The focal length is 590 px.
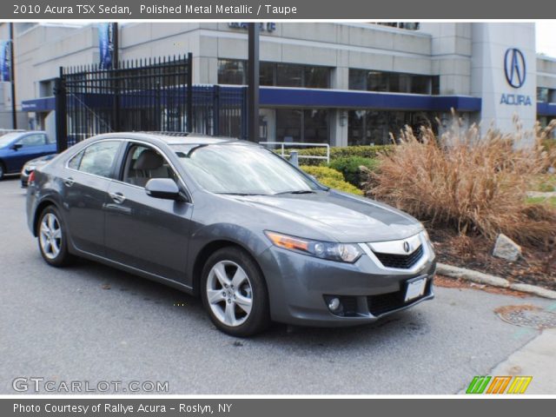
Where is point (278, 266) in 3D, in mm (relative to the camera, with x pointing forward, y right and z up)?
(4359, 3, -427)

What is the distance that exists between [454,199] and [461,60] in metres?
26.1

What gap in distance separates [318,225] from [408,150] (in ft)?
16.1

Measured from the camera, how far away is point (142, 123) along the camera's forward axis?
12.9 metres

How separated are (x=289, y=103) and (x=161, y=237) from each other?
20932mm

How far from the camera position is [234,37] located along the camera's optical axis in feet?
79.3

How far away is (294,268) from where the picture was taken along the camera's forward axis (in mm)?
4316

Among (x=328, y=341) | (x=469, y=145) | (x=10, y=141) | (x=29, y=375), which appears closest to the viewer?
(x=29, y=375)

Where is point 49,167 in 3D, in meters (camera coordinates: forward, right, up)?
(6.83, -2.65, 0.48)

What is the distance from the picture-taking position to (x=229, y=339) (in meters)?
4.66

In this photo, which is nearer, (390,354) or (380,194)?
(390,354)

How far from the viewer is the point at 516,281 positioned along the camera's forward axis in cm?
657

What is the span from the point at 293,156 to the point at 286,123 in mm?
16436

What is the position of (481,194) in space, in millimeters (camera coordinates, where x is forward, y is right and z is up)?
(7918, 2735, 192)

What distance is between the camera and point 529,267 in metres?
6.98

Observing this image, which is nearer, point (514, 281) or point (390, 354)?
point (390, 354)

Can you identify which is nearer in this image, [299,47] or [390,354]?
[390,354]

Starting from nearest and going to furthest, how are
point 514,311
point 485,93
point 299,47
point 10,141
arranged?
point 514,311 < point 10,141 < point 299,47 < point 485,93

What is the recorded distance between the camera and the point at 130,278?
250 inches

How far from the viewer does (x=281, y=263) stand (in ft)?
14.3

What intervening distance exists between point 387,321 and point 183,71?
25.5 feet

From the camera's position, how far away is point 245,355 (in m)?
4.36

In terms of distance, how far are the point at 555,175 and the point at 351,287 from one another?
5127mm
